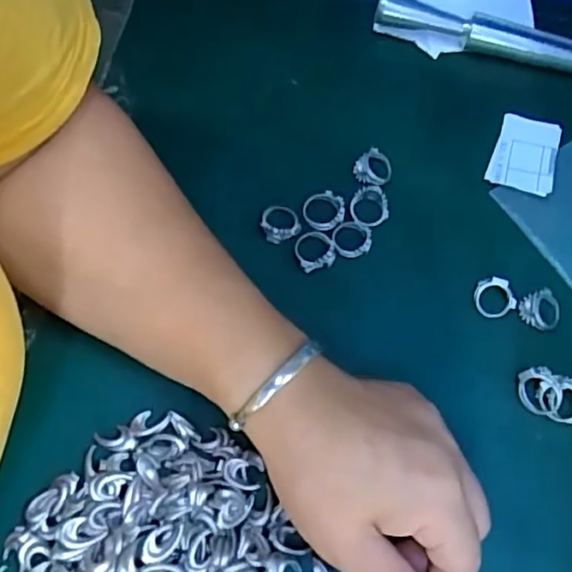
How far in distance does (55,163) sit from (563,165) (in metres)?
0.283

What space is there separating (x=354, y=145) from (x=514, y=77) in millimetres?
124

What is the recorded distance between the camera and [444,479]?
24.2 cm

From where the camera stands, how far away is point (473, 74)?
1.275 ft

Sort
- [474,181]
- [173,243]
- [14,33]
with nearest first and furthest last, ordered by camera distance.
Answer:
[14,33]
[173,243]
[474,181]

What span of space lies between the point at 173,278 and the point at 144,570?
0.402 feet

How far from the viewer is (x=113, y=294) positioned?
0.892 ft

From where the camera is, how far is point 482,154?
36.1 cm

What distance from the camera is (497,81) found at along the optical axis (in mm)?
390

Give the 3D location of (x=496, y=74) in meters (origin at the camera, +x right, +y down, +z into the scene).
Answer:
(0.139, -0.140, 0.390)

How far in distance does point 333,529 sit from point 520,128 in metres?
0.261

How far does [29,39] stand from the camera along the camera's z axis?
224 mm

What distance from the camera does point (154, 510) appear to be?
0.279 metres

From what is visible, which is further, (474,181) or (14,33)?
(474,181)

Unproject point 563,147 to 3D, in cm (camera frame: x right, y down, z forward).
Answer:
(16.9, -8.4, 36.0)

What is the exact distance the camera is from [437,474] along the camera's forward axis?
0.242m

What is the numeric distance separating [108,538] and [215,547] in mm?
47

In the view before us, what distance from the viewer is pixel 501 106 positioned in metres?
0.377

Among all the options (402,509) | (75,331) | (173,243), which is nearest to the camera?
(402,509)

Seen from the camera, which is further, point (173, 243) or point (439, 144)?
point (439, 144)

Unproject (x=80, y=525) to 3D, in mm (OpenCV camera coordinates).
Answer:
(-89, 104, 277)

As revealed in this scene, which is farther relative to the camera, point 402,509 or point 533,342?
point 533,342

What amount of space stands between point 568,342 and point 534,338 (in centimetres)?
1.8
